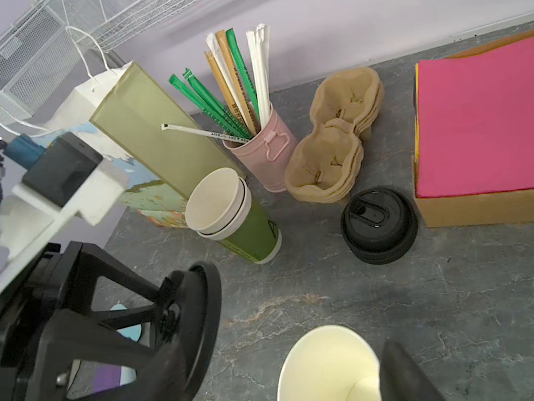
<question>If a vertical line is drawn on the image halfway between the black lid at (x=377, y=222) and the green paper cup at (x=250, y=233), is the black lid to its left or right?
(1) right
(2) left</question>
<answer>(1)</answer>
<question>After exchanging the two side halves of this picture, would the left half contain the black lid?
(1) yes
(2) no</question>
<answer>(1)</answer>
